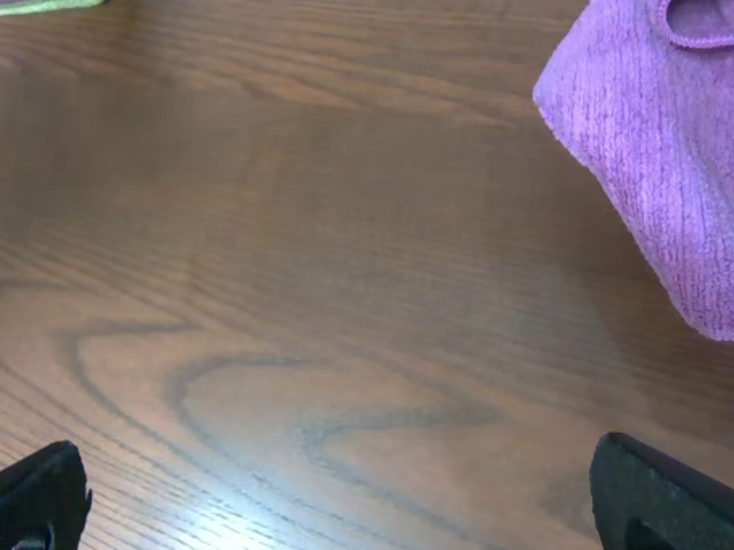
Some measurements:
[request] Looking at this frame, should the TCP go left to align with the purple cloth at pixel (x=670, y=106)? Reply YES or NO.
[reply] NO
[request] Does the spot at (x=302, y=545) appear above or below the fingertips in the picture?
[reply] below
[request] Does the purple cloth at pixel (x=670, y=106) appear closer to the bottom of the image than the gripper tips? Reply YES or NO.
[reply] NO
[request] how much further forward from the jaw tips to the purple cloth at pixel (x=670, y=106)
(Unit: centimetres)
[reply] 19.2 centimetres
